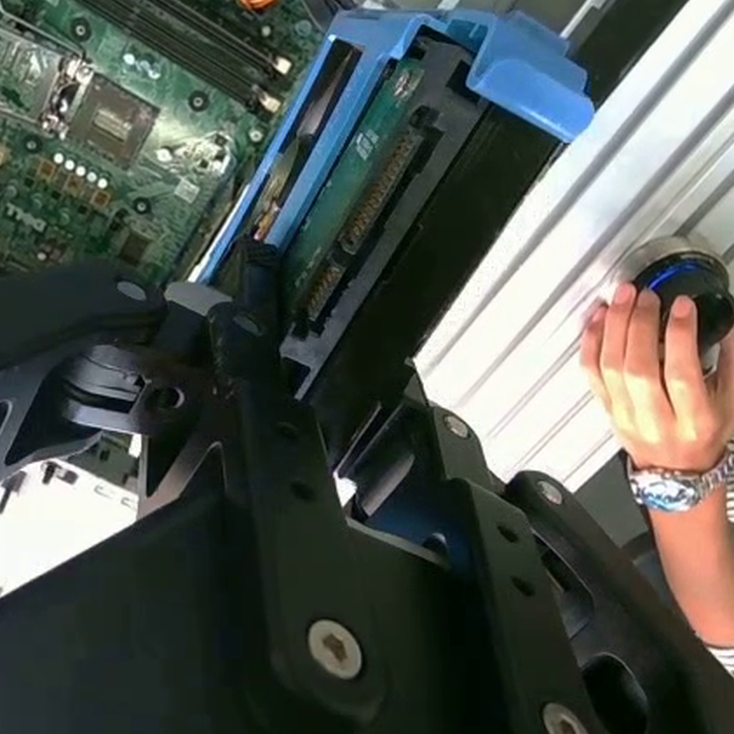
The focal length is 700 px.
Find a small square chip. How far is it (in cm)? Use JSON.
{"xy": [114, 121], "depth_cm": 40.7}
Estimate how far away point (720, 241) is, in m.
0.456
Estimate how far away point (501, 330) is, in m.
0.497
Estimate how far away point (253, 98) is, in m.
0.388
